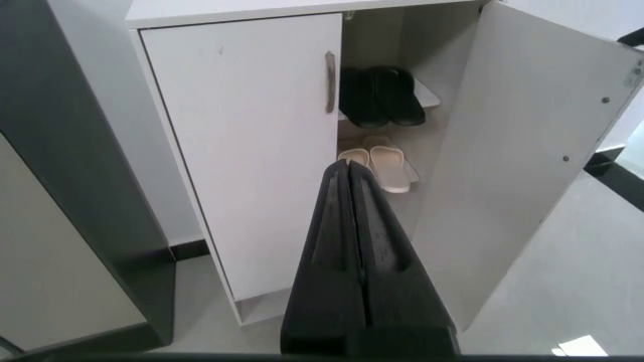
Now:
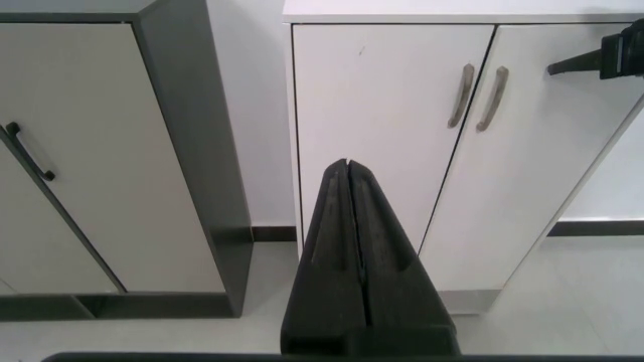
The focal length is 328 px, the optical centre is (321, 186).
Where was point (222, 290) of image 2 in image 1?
[143, 320]
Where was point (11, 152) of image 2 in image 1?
out of view
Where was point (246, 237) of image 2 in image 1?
[165, 259]
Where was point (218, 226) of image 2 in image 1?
[126, 254]
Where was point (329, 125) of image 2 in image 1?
[207, 128]
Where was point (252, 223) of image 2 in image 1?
[169, 243]
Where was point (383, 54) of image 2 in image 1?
[243, 51]
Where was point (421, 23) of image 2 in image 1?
[271, 17]
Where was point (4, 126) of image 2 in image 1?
out of view
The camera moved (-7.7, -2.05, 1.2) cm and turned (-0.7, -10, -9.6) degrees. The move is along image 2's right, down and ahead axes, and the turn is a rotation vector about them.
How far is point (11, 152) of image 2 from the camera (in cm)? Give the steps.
Same point in image 1: out of view, so can't triangulate
Estimated depth ~ 52.7 cm
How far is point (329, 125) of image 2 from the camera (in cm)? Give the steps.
Same point in image 1: (207, 128)
Lens distortion: small
With the camera's turn undone = (207, 128) rotated by (0.7, 10, 9.6) degrees = (279, 113)
Disparity in x = 279 - 329 = -50 px
Pixels from centre = 279 - 321 = -42 px
Depth = (focal length * move right - pixels from centre * move ahead) / disparity = (328 * (-7.7) - (-42) * 1.2) / (-50) = (-2525.6 - (-50.4)) / (-50) = -2475.2 / (-50) = 49.5 cm
